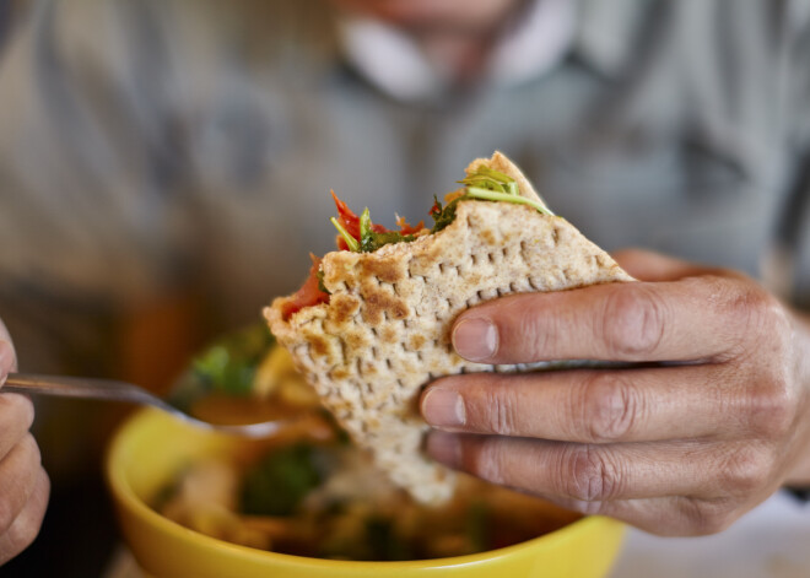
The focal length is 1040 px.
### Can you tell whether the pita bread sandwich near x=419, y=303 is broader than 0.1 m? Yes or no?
No

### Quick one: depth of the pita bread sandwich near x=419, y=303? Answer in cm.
27.6 cm

